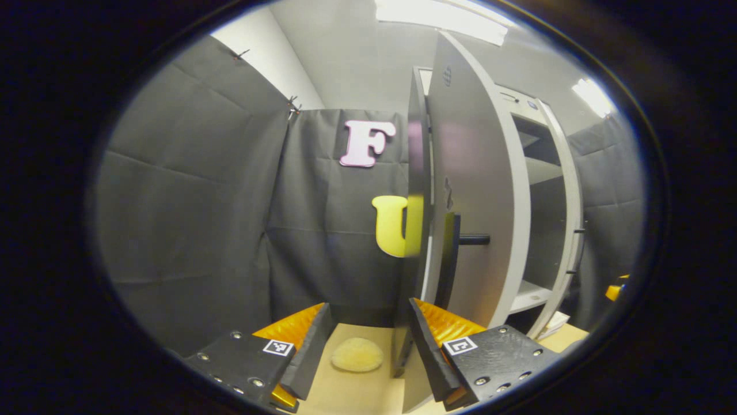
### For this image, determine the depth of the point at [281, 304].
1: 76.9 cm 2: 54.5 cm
1

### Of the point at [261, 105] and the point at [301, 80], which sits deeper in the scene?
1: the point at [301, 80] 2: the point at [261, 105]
1

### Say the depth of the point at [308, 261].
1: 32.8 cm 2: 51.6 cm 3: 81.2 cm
3

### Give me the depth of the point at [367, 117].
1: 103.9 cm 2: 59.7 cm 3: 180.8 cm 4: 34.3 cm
1

